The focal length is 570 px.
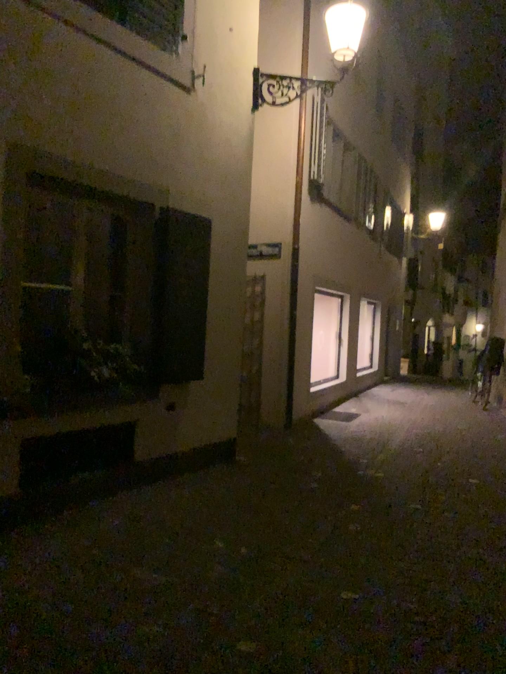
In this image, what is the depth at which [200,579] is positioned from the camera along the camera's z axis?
10.9ft

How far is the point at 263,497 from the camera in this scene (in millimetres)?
4727

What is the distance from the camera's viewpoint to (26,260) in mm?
3840

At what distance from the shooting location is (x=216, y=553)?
3682mm

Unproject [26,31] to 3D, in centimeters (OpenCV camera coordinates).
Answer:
(-147, -195, 369)

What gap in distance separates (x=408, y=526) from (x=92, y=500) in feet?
7.90

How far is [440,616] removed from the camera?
3053mm

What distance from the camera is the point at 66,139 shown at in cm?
403

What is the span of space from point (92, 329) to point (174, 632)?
2222 millimetres

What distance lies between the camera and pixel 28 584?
121 inches

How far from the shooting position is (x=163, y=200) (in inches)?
193

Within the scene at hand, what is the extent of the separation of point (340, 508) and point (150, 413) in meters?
1.78

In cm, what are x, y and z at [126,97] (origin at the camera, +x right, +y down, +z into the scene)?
(-100, -184, 448)

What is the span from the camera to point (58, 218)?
4.13m

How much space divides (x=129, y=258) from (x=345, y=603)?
3.11 m

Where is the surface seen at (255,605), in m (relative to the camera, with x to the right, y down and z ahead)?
(0.02, 1.52, 3.11)

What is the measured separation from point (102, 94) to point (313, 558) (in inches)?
144

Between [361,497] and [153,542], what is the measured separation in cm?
193
